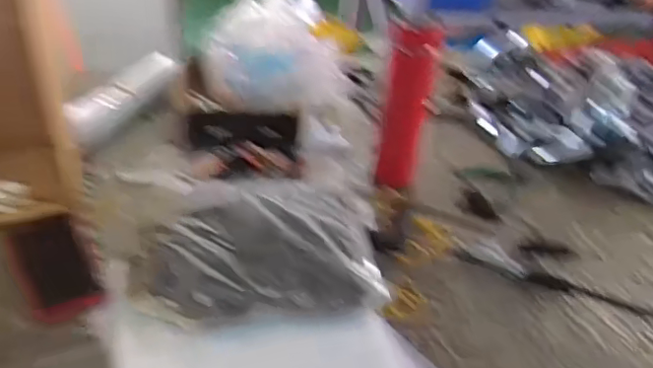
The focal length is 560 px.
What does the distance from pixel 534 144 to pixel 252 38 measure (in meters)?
0.489

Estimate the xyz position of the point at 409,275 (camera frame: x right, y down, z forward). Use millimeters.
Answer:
(96, 108, 653)

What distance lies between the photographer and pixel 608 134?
92.7cm

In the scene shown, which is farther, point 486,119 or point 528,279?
point 486,119

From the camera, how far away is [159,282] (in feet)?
1.859

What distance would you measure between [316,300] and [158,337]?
15.7 cm

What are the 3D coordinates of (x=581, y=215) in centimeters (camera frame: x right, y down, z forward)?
(35.1, 4.5, 78.4)

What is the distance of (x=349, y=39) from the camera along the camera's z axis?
236.7cm

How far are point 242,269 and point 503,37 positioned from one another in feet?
2.839

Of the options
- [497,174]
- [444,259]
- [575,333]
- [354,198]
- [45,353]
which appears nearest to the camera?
[45,353]

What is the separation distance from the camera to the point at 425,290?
2.084 ft

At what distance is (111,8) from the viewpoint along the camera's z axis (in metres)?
1.551

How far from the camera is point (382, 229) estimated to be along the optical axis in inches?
28.67

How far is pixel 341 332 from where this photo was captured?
544 millimetres

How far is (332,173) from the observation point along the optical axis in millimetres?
842

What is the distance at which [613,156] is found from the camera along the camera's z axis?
93.2cm

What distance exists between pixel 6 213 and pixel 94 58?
971mm

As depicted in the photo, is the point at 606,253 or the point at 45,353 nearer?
the point at 45,353

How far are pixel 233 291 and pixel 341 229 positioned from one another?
15.0cm

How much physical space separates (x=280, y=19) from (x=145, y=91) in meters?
0.245

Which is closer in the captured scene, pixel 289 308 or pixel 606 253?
pixel 289 308

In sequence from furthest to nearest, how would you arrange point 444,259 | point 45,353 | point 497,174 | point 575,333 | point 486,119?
point 486,119, point 497,174, point 444,259, point 575,333, point 45,353

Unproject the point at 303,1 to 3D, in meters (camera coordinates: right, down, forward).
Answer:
(-0.114, -0.886, 2.825)
